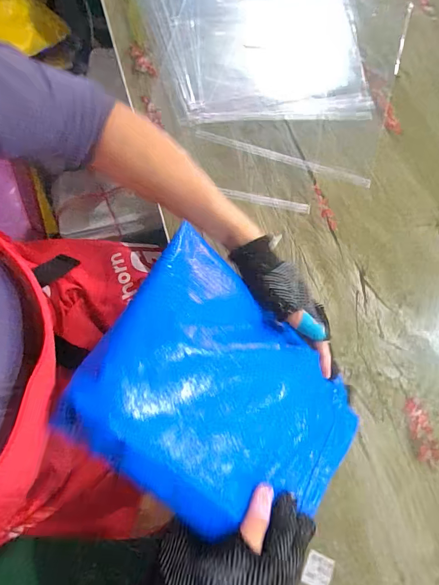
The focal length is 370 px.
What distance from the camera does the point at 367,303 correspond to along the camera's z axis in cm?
46.9

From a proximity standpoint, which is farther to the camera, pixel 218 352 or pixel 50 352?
pixel 218 352

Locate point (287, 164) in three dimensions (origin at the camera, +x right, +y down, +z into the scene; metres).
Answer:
(0.097, -0.183, 0.520)

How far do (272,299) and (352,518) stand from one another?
25.2 centimetres

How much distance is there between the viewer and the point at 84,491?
17.08 inches

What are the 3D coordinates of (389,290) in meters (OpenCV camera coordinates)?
(0.214, -0.004, 0.473)

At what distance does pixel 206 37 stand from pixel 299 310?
0.490 metres

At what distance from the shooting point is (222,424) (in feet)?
1.034

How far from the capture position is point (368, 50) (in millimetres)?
580

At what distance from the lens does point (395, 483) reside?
41.7cm

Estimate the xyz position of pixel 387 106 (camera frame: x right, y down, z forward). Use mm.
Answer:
(255, -284, 554)

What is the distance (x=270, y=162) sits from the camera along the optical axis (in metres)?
0.522

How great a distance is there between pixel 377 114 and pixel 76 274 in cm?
49.9

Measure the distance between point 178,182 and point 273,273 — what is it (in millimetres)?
132

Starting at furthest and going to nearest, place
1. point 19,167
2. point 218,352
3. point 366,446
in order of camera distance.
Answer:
point 19,167 > point 366,446 > point 218,352

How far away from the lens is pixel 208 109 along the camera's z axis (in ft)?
1.750

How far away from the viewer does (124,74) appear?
0.544 m

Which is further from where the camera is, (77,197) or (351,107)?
(77,197)

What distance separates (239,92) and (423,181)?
301mm

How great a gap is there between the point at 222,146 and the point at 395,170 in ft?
0.811

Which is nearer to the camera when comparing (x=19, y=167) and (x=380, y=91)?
(x=380, y=91)

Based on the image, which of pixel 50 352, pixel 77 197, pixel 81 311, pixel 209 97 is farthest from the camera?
pixel 77 197

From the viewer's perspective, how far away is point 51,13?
80.3cm
